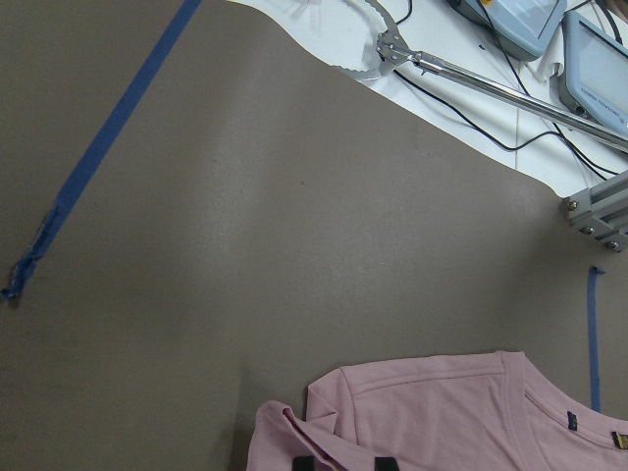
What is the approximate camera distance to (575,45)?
72.2cm

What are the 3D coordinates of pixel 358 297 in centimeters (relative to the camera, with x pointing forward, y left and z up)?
(30.1, -2.9, -3.9)

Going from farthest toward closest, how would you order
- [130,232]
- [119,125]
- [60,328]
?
[119,125], [130,232], [60,328]

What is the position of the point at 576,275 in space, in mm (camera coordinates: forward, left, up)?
(403, -232, -33)

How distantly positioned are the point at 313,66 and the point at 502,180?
0.194 metres

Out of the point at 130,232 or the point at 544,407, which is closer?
the point at 130,232

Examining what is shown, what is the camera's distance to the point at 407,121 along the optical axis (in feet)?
1.259

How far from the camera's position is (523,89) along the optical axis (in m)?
0.671

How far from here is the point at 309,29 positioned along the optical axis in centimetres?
52.9

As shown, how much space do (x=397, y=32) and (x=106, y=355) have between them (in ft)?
1.661

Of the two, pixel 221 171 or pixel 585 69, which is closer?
pixel 221 171

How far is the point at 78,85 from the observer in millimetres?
272

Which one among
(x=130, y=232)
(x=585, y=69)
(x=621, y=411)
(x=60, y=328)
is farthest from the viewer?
(x=585, y=69)

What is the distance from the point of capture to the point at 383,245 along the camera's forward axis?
1.066 ft

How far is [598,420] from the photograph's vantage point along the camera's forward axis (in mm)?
350

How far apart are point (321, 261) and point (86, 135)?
0.159 metres

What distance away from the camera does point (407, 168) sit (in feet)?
1.194

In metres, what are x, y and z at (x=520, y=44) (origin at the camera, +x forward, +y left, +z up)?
(0.663, -0.300, 0.282)

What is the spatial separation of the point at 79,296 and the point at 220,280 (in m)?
0.073

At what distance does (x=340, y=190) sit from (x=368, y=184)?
26 mm

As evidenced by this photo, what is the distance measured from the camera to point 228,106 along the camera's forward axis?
0.313m

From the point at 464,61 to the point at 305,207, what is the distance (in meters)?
0.453
